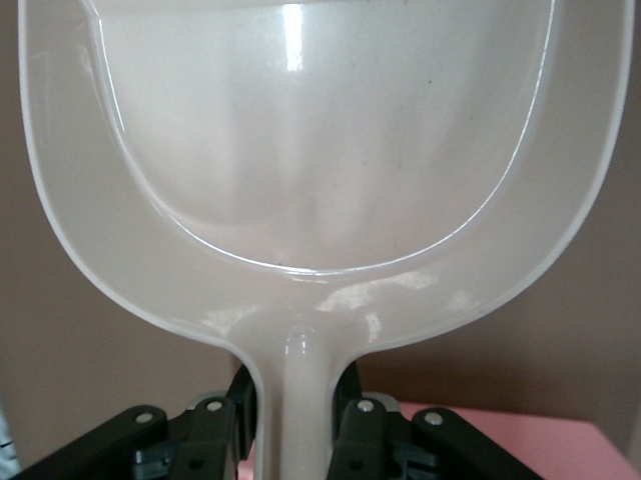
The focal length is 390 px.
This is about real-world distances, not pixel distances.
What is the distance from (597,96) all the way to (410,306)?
0.114 m

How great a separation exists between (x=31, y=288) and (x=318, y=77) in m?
0.367

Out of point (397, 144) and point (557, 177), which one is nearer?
point (557, 177)

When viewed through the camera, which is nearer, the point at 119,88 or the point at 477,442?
the point at 477,442

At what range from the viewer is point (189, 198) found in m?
0.196

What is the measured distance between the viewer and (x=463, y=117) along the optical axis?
0.595 feet

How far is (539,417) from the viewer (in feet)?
1.042

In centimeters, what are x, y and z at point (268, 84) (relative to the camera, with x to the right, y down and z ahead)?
(-2.6, -7.7, 18.7)

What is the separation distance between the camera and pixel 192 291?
0.165 meters

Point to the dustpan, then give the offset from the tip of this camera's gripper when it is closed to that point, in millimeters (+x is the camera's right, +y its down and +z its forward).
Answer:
[322, 150], offset (10, -108, 26)

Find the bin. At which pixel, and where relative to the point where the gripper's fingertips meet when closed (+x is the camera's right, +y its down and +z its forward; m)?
[561,445], offset (0.189, 0.089, 0.125)

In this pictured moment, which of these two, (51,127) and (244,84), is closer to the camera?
(51,127)

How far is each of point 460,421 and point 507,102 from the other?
141 millimetres

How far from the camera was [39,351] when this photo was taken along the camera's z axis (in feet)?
1.304

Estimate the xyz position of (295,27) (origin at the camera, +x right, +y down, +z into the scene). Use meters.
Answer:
(-0.013, -0.101, 0.180)

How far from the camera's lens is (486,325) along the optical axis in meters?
0.309

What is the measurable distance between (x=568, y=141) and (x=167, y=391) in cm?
38.6

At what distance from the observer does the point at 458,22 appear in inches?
6.87

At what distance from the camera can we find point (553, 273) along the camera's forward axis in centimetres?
28.8
